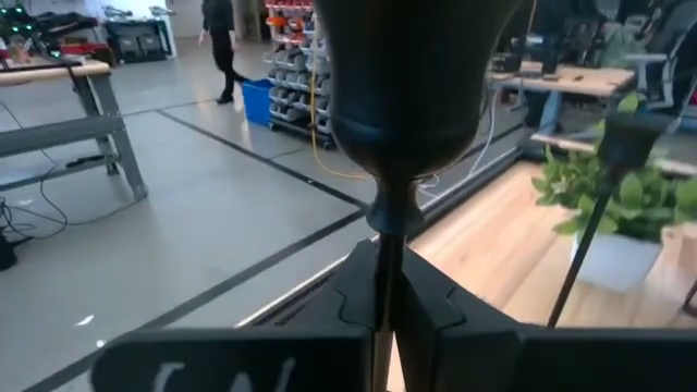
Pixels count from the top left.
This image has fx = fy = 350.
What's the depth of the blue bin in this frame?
approximately 3550 mm
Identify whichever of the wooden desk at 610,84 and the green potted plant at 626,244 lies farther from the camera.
the wooden desk
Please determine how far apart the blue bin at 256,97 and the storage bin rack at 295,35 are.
approximately 880 mm
